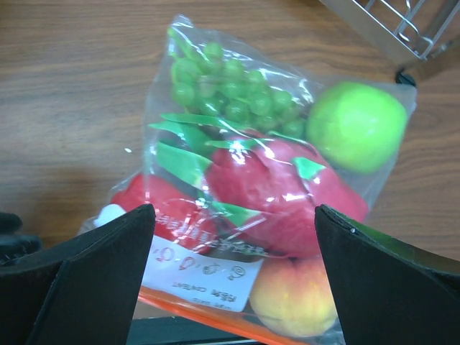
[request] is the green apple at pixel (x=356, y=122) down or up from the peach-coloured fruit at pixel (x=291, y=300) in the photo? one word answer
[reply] up
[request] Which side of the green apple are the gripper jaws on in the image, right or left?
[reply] left
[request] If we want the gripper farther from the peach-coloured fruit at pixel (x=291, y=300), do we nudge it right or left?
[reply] left
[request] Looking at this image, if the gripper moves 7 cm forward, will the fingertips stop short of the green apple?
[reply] Yes
